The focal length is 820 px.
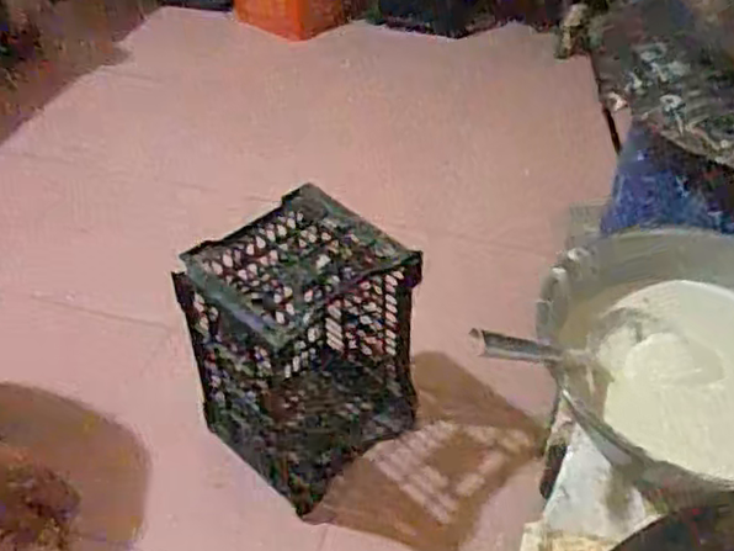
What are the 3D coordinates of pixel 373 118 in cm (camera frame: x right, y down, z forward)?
(1.4, -31.2, 162.0)

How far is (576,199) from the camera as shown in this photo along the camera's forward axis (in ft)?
5.21

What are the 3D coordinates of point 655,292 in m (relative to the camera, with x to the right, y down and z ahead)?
(0.366, 0.021, 1.033)

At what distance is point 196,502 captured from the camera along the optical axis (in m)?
1.53

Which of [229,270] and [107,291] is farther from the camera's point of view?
[107,291]

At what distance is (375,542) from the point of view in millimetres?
1477

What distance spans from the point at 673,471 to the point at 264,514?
2.957ft

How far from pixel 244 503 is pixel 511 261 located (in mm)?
714

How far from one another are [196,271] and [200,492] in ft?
1.49

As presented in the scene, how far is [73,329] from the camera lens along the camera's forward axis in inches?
74.06

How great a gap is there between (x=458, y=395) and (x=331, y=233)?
49.8 cm

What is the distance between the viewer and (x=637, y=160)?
117.4 cm

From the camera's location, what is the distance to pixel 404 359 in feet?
5.41

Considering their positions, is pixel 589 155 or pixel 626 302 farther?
pixel 589 155

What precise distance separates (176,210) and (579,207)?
880mm

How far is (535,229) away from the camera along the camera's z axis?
1.65 m

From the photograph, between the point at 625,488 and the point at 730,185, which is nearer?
the point at 625,488

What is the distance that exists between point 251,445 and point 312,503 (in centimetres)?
15.7

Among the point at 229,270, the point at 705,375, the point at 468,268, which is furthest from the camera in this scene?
the point at 468,268

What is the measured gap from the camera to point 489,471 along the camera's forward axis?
1563mm

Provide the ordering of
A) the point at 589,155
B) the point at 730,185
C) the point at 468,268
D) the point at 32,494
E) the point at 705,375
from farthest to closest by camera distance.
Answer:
the point at 468,268
the point at 589,155
the point at 730,185
the point at 705,375
the point at 32,494

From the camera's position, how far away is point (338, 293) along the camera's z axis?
1412 millimetres

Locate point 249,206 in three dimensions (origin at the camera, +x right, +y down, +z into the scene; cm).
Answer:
(-26.7, -15.7, 185.5)
